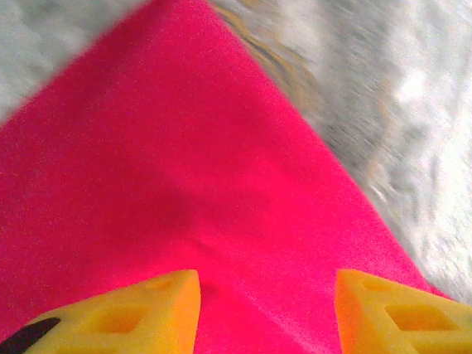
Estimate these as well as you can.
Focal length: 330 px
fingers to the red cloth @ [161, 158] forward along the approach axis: 14 millimeters
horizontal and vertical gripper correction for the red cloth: left: 30 millimeters, up: 34 millimeters
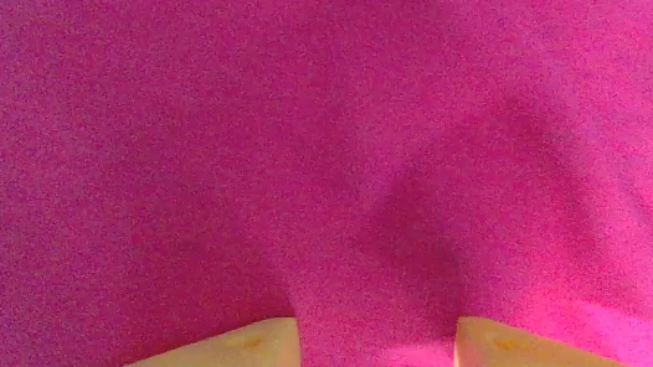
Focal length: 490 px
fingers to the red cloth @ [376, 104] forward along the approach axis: 12 millimeters
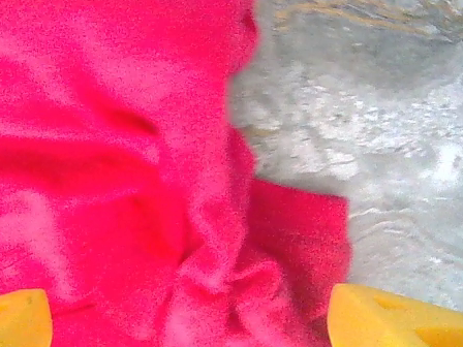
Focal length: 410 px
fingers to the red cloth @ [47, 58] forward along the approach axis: 93 millimeters
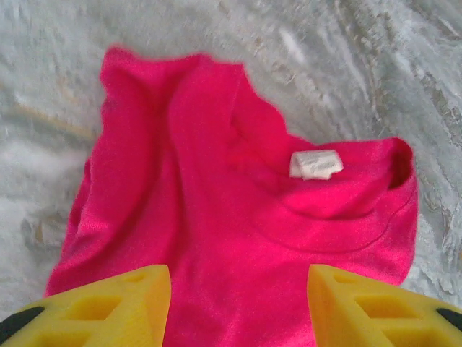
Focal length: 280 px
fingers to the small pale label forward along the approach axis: 92 millimeters
